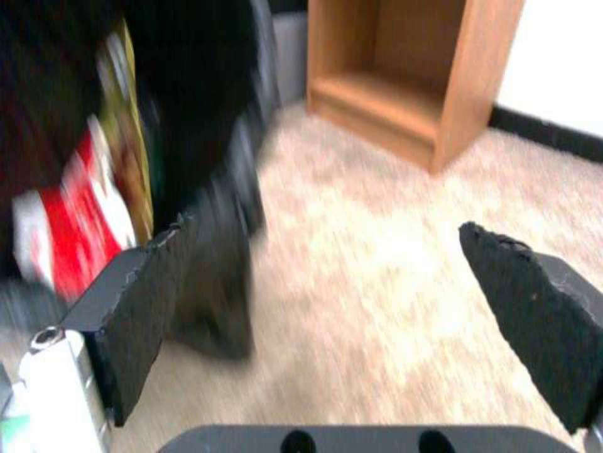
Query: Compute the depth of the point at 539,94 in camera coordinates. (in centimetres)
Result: About 74.7 cm
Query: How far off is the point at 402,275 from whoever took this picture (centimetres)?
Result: About 46.8 cm
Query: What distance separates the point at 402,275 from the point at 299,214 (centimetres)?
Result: About 19.9 cm
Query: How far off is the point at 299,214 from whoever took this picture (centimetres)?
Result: About 56.2 cm
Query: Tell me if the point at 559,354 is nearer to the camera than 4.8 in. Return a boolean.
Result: True
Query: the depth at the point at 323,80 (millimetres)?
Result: About 859 mm
